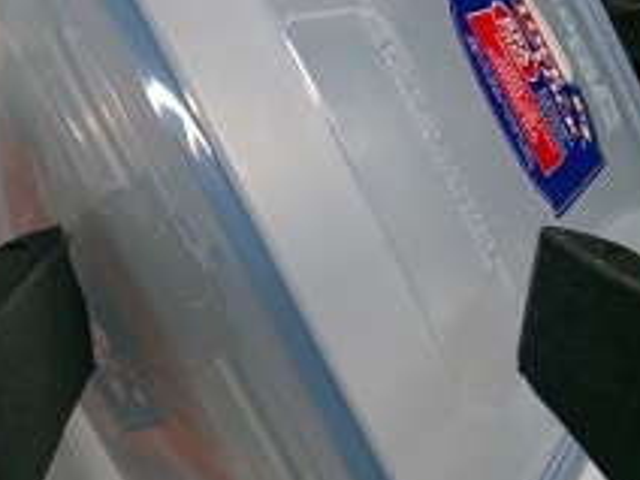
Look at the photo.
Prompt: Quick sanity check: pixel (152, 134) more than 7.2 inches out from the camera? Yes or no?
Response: no

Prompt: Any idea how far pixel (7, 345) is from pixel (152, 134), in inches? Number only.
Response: 1.2

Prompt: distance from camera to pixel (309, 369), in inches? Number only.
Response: 3.1

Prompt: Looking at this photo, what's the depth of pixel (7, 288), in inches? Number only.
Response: 2.9

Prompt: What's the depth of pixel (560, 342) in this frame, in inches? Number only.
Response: 3.8

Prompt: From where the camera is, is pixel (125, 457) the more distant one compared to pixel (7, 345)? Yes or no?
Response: yes

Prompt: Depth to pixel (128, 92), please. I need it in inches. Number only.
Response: 3.1

